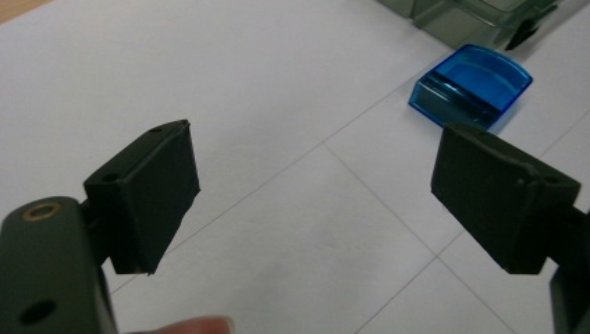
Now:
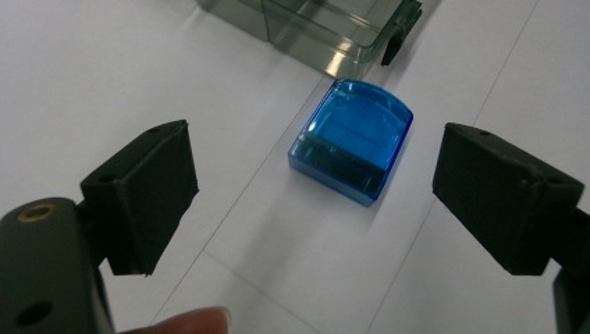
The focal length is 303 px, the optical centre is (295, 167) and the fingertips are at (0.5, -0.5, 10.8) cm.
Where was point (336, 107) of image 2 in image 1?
[463, 63]
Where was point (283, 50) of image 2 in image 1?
[419, 27]
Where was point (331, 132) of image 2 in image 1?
[456, 77]
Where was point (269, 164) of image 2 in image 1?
[390, 99]
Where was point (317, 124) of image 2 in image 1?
[445, 68]
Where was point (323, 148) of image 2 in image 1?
[447, 85]
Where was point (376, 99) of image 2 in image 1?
[496, 70]
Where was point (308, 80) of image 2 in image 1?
[435, 50]
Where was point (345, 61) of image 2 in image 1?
[480, 30]
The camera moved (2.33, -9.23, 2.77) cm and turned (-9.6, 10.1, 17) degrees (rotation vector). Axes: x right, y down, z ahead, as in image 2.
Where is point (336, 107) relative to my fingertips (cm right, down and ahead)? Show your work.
In image 1: (463, 63)
Lens distortion: small
Without the rotation = (463, 63) rotated by (9.6, -10.1, -17) degrees = (366, -26)
Parallax in y = -26 - 107 = -133 px
Pixels from centre = -26 - 167 = -193 px
Depth = (focal length * move down - pixels from centre * move ahead) / parallax = (303 * (-9.23) - (-193) * 2.77) / (-133) = (-2796.69 - (-534.61)) / (-133) = -2262.08 / (-133) = 17.0 cm
Right of the camera = (x - centre x) * depth / focal length = (336 - 295) * 17.0 / 303 = 2.3 cm
Down from the camera = (y - centre y) * depth / focal length = (107 - 167) * 17.0 / 303 = -3.4 cm
From the fingertips = (right, down, depth) - fingertips = (2.3, -3.4, 17.0) - (0.5, -0.5, 10.8) = (1.8, -2.9, 6.2) cm
Is that point where the fingertips would close? no
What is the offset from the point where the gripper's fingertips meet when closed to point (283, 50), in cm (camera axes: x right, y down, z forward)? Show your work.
In image 1: (419, 27)
Lens distortion: small
Without the rotation = (419, 27) rotated by (9.6, -10.1, -17) degrees = (315, -57)
Parallax in y = -57 - 50 = -107 px
Pixels from centre = -57 - 167 = -224 px
Depth = (focal length * move down - pixels from centre * move ahead) / parallax = (303 * (-9.23) - (-224) * 2.77) / (-107) = (-2796.69 - (-620.48)) / (-107) = -2176.21 / (-107) = 20.3 cm
Right of the camera = (x - centre x) * depth / focal length = (283 - 295) * 20.3 / 303 = -0.8 cm
Down from the camera = (y - centre y) * depth / focal length = (50 - 167) * 20.3 / 303 = -7.8 cm
From the fingertips = (right, down, depth) - fingertips = (-0.8, -7.8, 20.3) - (0.5, -0.5, 10.8) = (-1.3, -7.3, 9.5) cm
Is that point where the fingertips would close? no
